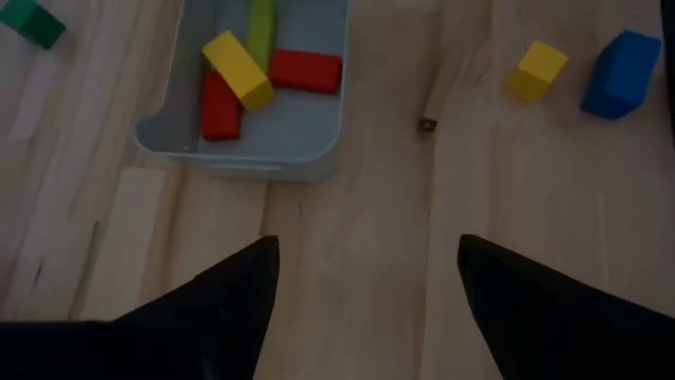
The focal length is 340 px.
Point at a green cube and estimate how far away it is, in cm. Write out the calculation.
Pixel: (261, 33)
Edge pixels: (247, 35), (275, 37)
Apparent size = sqrt((275 - 247)^2 + (37 - 35)^2) = 28 px
Real size: about 2.5 cm
Depth = focal length * real size / apparent size = 340 * 2.5 / 28 = 30.4 cm
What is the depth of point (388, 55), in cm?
31.4
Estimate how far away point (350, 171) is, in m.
0.29
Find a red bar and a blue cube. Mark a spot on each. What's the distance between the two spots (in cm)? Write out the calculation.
Red bar: pixel (303, 70), depth: about 29.5 cm
Blue cube: pixel (627, 61), depth: about 27.1 cm
Offset in the image plane: about 26.2 cm
Depth offset = 29.5 - 27.1 = 2.4 cm
Distance = sqrt(offset in the image plane^2 + depth offset^2) = sqrt(26.2^2 + 2.4^2) = 26.3 cm
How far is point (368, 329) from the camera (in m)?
0.26
